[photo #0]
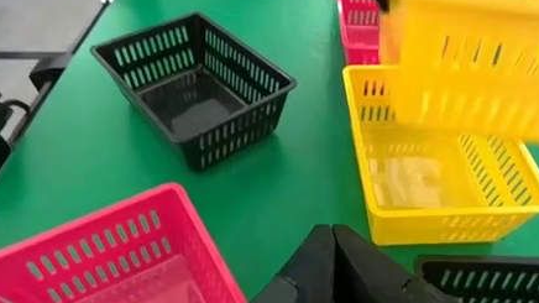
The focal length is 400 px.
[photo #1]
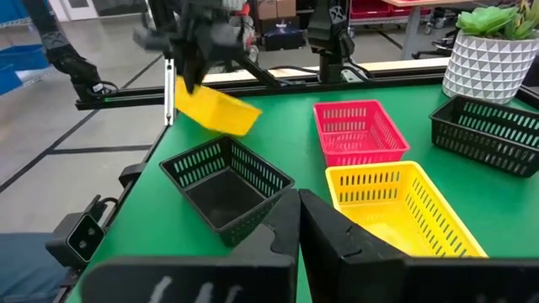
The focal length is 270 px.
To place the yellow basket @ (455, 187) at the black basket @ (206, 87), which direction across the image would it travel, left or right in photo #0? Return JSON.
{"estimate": "left"}
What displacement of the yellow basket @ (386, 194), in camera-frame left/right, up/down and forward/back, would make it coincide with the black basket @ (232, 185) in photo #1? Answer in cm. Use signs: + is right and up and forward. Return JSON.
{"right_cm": -19.8, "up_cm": 0.5, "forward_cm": 5.3}
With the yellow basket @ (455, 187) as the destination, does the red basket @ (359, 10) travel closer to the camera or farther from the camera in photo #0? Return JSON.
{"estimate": "closer"}
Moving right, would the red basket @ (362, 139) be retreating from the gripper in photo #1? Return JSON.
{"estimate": true}
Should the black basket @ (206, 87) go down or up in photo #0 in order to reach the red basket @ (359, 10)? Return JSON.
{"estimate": "up"}
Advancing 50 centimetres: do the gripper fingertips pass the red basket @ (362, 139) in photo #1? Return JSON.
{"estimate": true}
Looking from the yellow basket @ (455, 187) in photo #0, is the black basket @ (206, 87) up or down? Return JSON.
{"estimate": "up"}
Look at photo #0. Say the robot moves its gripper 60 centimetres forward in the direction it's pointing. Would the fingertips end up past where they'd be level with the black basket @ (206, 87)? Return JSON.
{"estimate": true}
